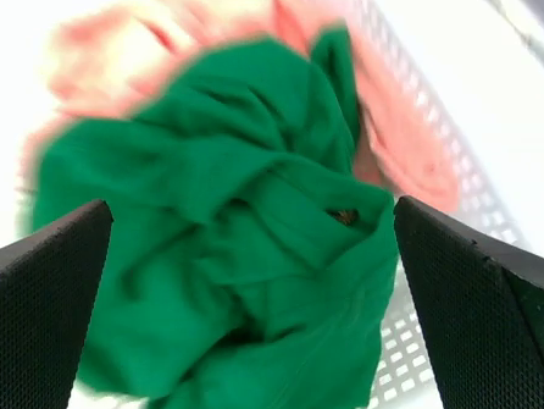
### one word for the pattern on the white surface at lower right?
Grid

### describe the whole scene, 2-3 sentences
A bunched-up green fabric item fills the middle of the view, with a salmon-pink one behind it. They lie on or in something white with rows of small holes. Dark textured gripper fingers come in from the lower left and lower right, and parts of the image are blurry.

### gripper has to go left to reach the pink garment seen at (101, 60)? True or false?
True.

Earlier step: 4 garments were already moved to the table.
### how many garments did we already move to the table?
4 garments

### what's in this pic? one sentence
A crumpled green cloth sits between two dark gripper fingers, with a pink cloth behind it on a white perforated surface.

